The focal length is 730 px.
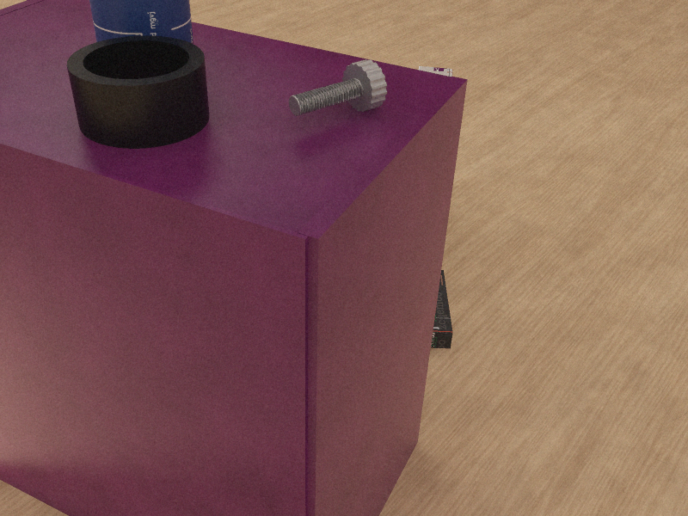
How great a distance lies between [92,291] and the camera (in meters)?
0.574

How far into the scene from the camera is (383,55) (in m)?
2.018

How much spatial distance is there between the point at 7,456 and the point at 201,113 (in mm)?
511

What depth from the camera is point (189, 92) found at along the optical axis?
1.727ft

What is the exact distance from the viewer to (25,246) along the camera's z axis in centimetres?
58.3

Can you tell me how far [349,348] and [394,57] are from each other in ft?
5.190

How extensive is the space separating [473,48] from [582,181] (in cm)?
74.5

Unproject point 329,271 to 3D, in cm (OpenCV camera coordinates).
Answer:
(-0.9, 0.9, 47.5)

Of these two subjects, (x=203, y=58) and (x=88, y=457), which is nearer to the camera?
(x=203, y=58)

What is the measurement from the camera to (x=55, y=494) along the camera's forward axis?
821mm

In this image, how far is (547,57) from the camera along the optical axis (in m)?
2.046

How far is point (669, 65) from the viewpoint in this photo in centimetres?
202.2

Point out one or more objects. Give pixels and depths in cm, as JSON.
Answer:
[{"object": "bolt", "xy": [353, 89], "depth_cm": 56.9}]

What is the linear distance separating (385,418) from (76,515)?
0.379 meters

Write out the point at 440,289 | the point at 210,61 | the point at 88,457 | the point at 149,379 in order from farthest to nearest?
1. the point at 440,289
2. the point at 88,457
3. the point at 210,61
4. the point at 149,379

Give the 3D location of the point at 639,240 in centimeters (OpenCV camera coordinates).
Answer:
(53.4, -3.2, 132.5)

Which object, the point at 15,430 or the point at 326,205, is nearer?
the point at 326,205

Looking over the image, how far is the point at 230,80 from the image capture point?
0.631 metres
